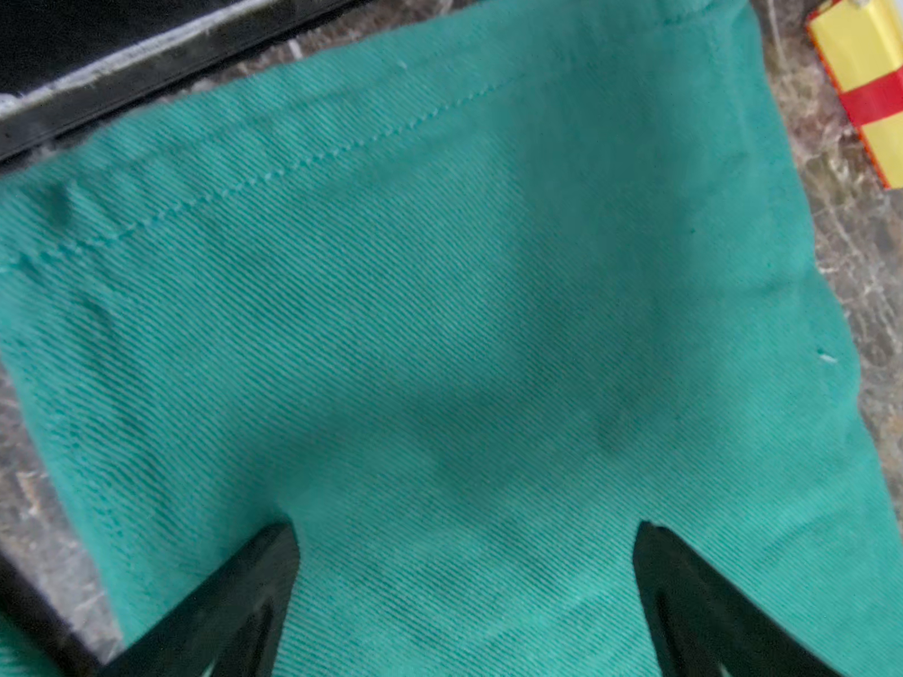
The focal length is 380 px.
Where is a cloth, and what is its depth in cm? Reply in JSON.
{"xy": [417, 294], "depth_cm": 10.3}
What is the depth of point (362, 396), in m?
0.100
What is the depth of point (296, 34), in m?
0.100
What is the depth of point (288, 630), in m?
0.095
